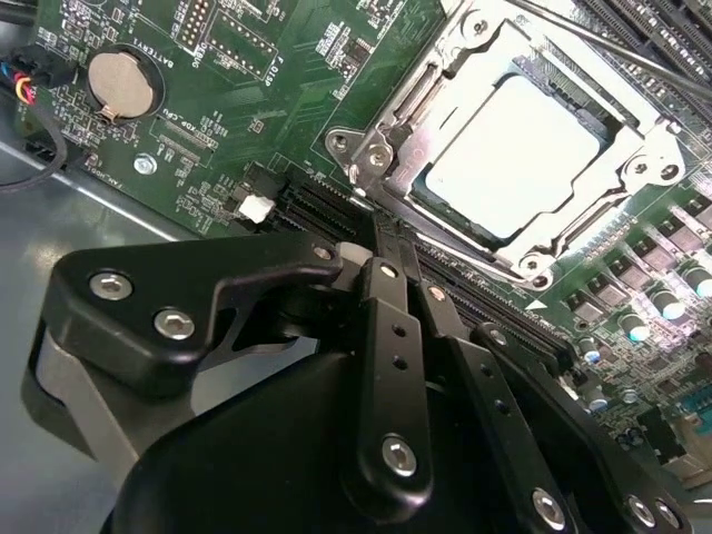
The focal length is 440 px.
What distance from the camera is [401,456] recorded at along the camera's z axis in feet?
0.21

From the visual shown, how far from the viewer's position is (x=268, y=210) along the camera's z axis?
145 millimetres

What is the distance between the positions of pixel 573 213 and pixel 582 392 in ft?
0.33

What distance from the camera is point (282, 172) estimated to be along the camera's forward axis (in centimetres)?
14.3

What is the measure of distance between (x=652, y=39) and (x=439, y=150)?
65mm

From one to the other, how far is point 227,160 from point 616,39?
12.5 centimetres

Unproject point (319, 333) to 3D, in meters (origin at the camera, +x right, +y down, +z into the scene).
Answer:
(-0.009, 0.017, 0.112)

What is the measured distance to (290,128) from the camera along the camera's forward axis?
5.71 inches

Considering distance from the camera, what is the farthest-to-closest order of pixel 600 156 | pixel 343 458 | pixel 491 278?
pixel 491 278, pixel 600 156, pixel 343 458

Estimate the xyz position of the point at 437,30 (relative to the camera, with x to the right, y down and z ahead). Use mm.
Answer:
(24, -67, 125)

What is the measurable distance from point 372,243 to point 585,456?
0.264ft

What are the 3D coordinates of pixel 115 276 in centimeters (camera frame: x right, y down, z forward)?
(-4.0, 0.2, 7.3)

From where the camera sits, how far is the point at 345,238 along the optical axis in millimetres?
163

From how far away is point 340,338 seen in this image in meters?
0.10

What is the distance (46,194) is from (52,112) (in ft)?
0.09

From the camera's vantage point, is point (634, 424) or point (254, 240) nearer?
point (254, 240)

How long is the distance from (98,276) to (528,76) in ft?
0.40

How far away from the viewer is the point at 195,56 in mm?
135

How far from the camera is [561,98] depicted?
13.1 centimetres

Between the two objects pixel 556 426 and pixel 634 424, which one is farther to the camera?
pixel 634 424

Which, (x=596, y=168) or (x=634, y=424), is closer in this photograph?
(x=596, y=168)

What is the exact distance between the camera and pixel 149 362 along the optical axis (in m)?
0.06

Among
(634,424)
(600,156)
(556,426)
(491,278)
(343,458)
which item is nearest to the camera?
(343,458)
